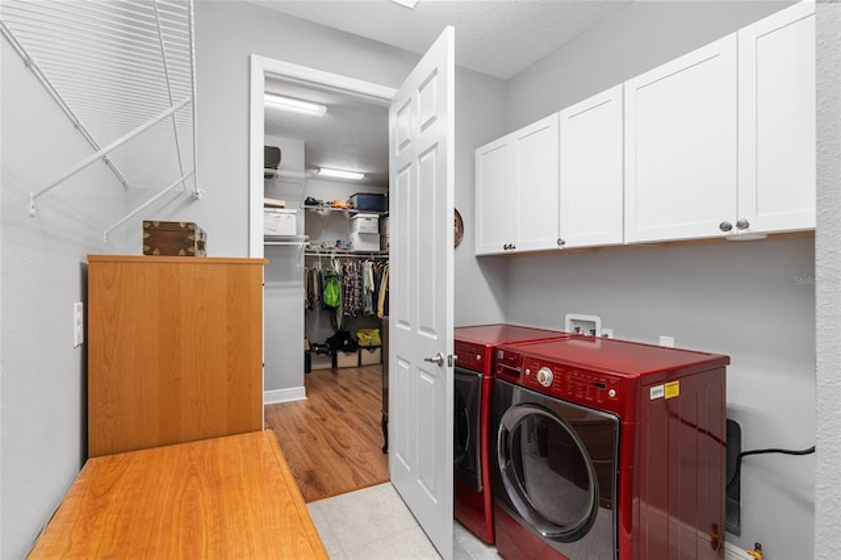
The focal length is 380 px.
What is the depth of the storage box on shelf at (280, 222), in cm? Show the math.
Edge pixels: (263, 222), (297, 222)
Actual size ≈ 34.0 cm
Size in the image = 297 − 263 = 34 px
Depth = focal length × actual size / size in the image = 380 × 34.0 / 34 = 380.0 cm
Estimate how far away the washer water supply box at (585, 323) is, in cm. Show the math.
Edge pixels: (564, 322), (601, 326)
Actual size ≈ 22.7 cm
Size in the image = √((601 − 564)² + (326 − 322)²) = 37 px
Depth = focal length × actual size / size in the image = 380 × 22.7 / 37 = 233.1 cm
